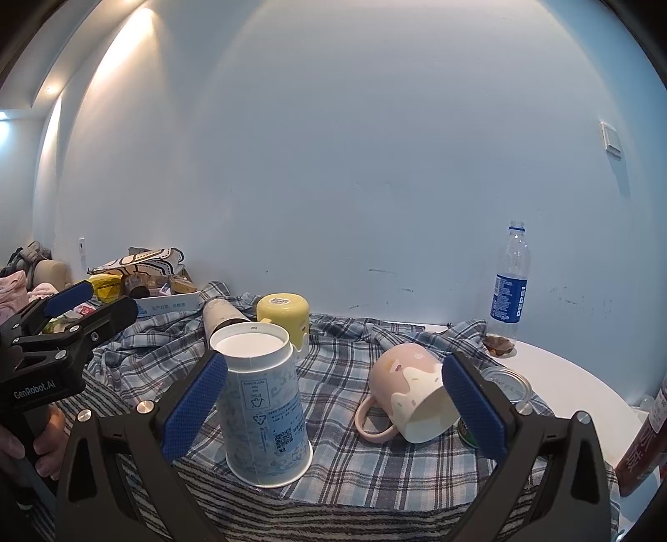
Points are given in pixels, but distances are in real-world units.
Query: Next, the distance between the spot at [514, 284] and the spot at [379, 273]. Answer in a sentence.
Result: I'd say 275 mm.
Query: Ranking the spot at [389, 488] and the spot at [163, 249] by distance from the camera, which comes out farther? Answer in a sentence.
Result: It's the spot at [163, 249].
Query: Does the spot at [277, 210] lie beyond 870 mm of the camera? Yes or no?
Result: no
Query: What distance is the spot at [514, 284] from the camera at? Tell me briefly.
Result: Somewhere near 346 mm.
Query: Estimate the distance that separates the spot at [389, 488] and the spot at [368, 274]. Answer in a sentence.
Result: It comes to 422 mm.
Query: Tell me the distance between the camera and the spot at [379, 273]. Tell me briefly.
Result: Estimated at 533 mm.
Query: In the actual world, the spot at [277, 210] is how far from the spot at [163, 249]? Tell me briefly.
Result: roughly 274 mm
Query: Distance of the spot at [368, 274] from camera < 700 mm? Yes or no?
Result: yes
